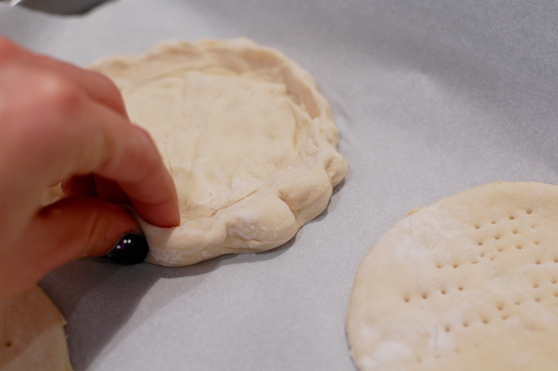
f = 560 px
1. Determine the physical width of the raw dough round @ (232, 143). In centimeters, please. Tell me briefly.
The raw dough round @ (232, 143) has a width of 8.5 cm.
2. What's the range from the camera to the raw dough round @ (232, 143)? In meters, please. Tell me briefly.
The raw dough round @ (232, 143) sits 0.209 m from the camera.
